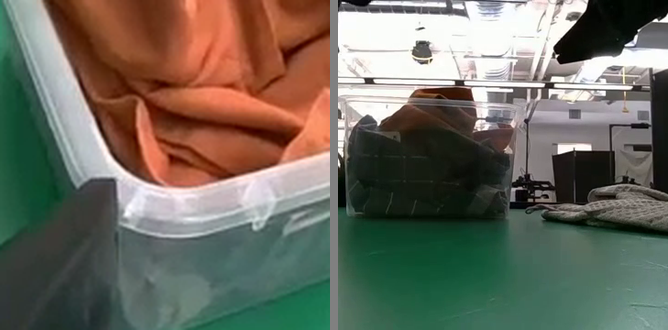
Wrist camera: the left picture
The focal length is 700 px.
distance camera to point (x=300, y=98): 282 millimeters
point (x=210, y=225) distance from lens: 202 millimeters
camera-to-point (x=298, y=162) distance: 213 millimeters
distant one of point (x=122, y=197), point (x=212, y=156): point (x=212, y=156)
depth of point (x=46, y=158): 386 millimeters
